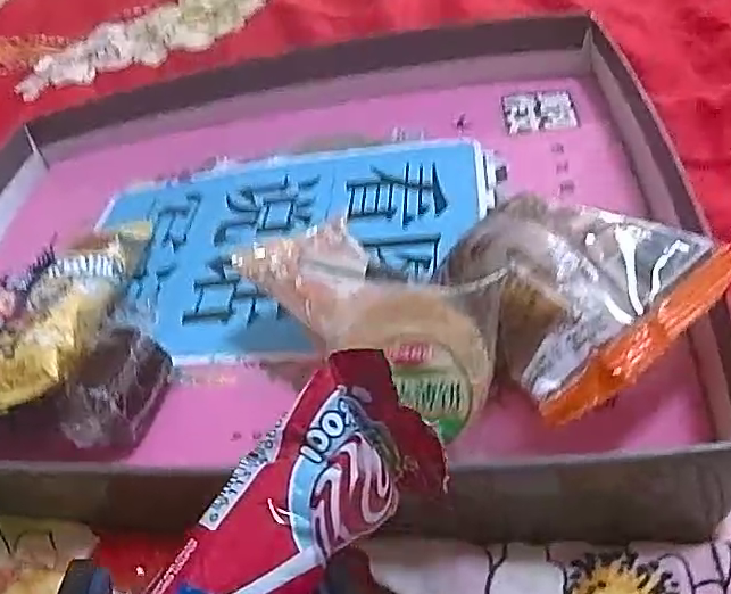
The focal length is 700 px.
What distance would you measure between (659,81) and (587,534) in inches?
8.47

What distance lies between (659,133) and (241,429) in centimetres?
16.1

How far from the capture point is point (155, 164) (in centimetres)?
32.2

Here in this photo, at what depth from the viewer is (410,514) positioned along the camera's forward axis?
150mm

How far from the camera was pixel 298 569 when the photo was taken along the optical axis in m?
0.10

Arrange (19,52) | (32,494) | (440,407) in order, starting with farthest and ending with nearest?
1. (19,52)
2. (32,494)
3. (440,407)

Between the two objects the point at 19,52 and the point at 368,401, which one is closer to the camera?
the point at 368,401

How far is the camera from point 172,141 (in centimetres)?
33.5

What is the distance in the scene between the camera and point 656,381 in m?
0.17

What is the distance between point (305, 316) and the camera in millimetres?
189

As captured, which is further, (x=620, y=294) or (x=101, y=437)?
(x=101, y=437)

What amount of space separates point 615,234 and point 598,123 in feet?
0.40

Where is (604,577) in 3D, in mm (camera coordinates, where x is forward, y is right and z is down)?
(142, 56, 59)

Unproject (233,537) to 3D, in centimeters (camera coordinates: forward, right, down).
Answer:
(10.2, -2.0, 3.7)

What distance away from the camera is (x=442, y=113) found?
29.8cm

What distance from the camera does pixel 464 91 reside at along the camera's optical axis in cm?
30.8

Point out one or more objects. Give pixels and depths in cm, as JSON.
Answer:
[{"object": "red wrapper", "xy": [271, 570], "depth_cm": 10.1}]

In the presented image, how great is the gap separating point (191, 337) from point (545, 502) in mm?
131
